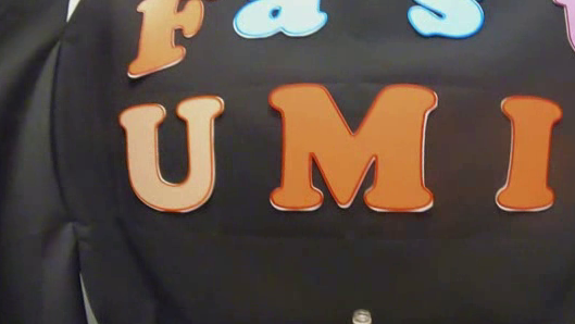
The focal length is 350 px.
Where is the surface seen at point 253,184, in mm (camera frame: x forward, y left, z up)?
(785, 77, -55)

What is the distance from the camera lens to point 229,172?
2.606 feet

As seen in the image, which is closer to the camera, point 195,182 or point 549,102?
point 549,102

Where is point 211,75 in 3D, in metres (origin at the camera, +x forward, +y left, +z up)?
(0.792, 0.186, 0.233)

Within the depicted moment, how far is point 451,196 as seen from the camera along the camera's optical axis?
0.68 m

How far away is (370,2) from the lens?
695 mm

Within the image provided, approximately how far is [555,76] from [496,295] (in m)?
0.63

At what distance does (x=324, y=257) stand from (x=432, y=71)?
1.731 ft

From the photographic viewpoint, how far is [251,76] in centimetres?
76.8

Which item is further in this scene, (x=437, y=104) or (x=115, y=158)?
(x=115, y=158)

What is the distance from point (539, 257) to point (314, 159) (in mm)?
610

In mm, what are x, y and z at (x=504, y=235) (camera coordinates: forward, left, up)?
(665, -494, -180)

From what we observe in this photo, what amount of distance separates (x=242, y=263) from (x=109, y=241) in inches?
17.68

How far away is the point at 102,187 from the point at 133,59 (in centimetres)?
40.9

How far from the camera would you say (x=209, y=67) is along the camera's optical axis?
31.15 inches

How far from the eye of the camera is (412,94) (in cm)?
67.8

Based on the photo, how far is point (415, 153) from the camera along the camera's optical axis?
69.4 centimetres

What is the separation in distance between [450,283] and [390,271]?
0.15 m

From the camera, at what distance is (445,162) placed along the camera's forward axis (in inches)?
26.80

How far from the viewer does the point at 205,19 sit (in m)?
0.79
